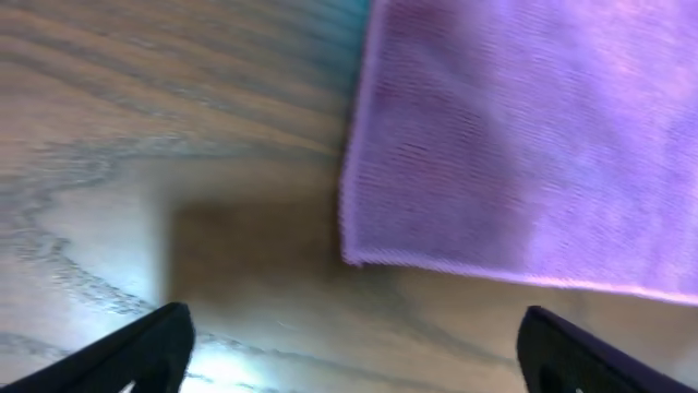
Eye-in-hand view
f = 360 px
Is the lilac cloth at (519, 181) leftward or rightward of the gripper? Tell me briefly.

right

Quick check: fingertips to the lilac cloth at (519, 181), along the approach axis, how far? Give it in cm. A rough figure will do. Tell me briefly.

6 centimetres more.

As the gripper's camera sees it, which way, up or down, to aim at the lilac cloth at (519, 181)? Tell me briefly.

Direction: up.

